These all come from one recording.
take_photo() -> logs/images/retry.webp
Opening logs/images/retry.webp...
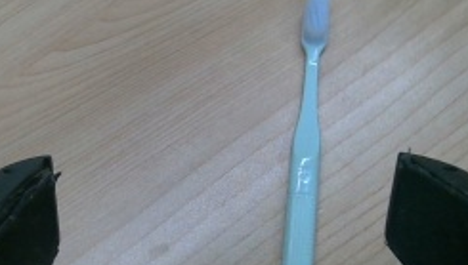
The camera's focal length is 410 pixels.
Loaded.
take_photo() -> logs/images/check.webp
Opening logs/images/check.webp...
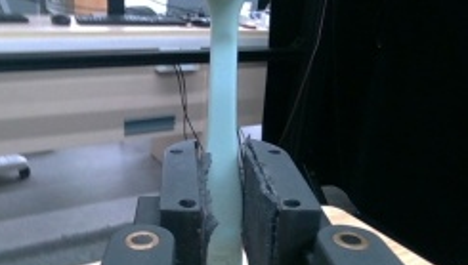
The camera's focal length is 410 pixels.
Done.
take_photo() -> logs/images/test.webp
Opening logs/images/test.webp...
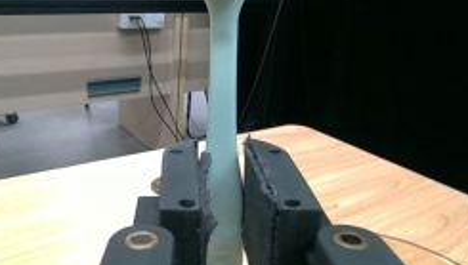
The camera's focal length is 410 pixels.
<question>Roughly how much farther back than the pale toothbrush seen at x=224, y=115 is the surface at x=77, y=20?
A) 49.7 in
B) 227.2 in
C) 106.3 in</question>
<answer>A)</answer>
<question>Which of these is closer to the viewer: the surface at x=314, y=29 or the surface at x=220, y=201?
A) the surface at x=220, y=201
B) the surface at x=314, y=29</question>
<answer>A)</answer>
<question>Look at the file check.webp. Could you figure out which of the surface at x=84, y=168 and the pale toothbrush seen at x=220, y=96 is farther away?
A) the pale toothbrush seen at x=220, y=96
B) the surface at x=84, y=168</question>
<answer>B)</answer>
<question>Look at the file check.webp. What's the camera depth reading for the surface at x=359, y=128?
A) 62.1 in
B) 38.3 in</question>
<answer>A)</answer>
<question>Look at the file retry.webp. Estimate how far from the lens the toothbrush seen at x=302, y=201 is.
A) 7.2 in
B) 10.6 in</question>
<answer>A)</answer>
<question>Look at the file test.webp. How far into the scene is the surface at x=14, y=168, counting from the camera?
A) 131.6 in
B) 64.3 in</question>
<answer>B)</answer>
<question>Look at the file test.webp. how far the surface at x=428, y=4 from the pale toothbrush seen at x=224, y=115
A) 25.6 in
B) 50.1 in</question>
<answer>B)</answer>
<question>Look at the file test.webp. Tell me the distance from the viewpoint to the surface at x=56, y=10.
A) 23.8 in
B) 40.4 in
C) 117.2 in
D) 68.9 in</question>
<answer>B)</answer>
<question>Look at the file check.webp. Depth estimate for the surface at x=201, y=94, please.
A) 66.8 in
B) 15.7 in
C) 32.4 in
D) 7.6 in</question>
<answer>A)</answer>
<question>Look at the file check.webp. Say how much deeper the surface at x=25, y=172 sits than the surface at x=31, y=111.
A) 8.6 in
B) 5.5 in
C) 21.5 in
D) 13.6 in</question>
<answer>C)</answer>
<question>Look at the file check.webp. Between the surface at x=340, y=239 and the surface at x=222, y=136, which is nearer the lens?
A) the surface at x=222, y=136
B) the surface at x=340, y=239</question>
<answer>B)</answer>
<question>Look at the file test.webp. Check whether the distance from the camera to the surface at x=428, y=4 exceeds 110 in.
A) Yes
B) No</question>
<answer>B)</answer>
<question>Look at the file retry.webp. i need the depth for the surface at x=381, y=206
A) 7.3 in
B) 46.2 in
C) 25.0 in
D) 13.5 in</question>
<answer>A)</answer>
